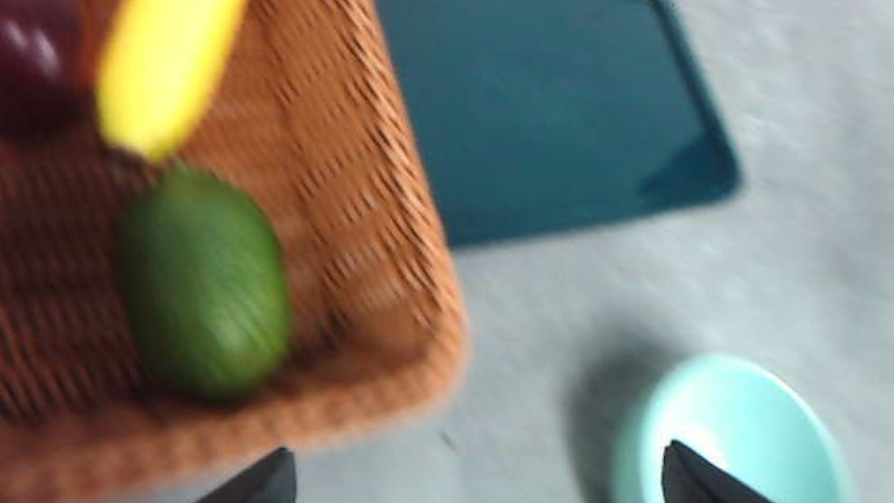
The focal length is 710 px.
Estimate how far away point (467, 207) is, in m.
0.368
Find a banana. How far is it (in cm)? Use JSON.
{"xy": [175, 26], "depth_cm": 27.2}
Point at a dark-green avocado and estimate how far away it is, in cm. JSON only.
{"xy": [205, 283], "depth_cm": 23.5}
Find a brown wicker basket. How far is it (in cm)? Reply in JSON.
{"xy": [368, 237], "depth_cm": 29.2}
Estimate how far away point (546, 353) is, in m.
0.362
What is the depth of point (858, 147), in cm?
54.8
